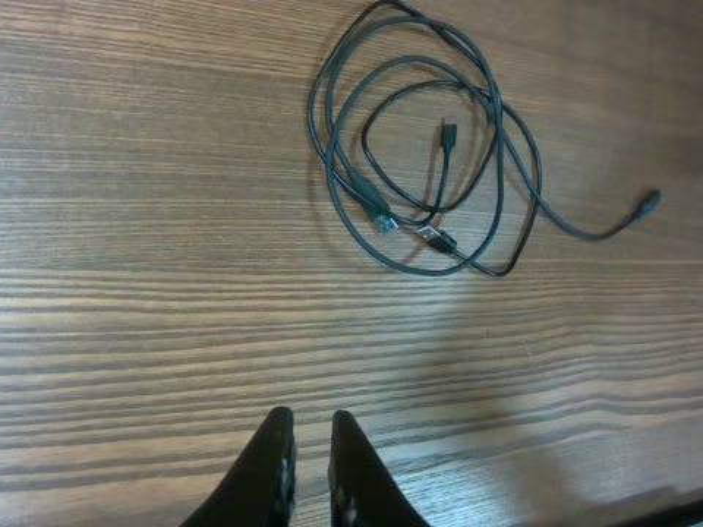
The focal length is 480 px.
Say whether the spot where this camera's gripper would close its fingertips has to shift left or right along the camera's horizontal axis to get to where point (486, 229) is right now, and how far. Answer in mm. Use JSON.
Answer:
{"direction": "right", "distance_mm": 109}

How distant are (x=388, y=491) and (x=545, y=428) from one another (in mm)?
369

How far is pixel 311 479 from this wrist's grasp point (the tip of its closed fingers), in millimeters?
230

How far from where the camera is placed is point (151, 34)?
265mm

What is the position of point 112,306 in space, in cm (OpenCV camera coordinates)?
(-13.2, 2.4, 25.2)

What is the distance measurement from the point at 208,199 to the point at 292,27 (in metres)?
0.126

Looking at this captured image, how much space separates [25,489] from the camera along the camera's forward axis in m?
0.232

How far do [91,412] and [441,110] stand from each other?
300 mm

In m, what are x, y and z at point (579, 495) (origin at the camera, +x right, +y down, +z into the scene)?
(0.186, 0.190, 0.400)

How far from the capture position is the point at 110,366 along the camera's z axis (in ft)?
0.822

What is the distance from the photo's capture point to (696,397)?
1.535ft

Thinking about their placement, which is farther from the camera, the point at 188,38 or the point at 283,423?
the point at 188,38

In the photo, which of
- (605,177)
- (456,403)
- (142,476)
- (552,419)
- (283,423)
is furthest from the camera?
(605,177)

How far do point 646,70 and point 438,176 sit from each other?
0.258 m

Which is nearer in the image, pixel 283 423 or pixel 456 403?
pixel 283 423

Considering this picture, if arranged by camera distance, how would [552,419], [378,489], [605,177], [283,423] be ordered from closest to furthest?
[378,489], [283,423], [552,419], [605,177]

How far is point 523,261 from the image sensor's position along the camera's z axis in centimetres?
38.0

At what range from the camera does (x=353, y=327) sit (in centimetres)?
31.5

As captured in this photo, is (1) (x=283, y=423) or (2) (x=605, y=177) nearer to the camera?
(1) (x=283, y=423)

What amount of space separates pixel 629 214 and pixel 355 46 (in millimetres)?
287

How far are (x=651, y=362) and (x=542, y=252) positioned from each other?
160 mm

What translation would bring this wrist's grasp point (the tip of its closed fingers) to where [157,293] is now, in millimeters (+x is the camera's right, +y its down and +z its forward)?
(-102, -17, 167)

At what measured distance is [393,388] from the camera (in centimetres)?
32.7

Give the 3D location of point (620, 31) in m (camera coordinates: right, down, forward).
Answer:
(0.238, -0.207, 0.438)

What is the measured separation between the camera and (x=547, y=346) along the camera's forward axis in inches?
15.30

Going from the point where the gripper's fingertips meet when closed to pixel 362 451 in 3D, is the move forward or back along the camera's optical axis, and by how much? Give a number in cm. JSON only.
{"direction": "back", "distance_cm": 2.1}

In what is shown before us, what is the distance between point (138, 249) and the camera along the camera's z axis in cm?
25.8
